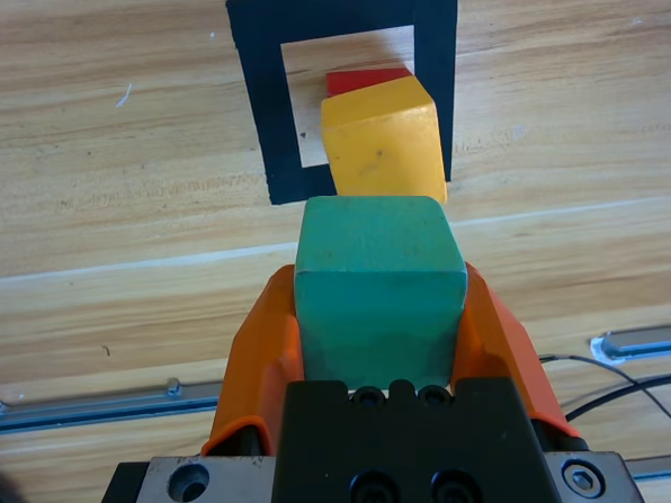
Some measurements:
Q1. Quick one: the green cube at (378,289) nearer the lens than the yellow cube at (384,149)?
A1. yes

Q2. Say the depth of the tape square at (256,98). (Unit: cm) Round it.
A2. roughly 22cm

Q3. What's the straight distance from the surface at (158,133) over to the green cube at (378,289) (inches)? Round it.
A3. roughly 7in

